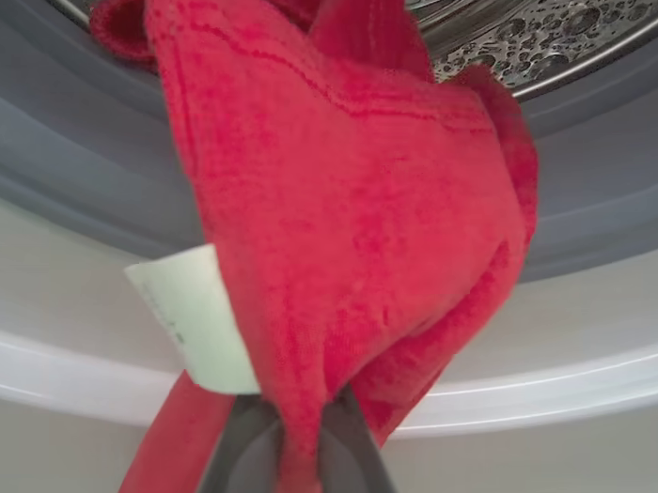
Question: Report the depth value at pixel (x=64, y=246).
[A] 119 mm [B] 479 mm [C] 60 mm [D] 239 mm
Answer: A

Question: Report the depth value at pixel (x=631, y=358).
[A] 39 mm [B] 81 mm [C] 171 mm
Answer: C

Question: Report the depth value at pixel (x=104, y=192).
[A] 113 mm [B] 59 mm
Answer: A

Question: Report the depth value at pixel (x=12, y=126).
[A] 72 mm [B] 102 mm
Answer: B

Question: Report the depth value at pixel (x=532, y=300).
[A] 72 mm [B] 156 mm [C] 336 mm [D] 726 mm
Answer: B

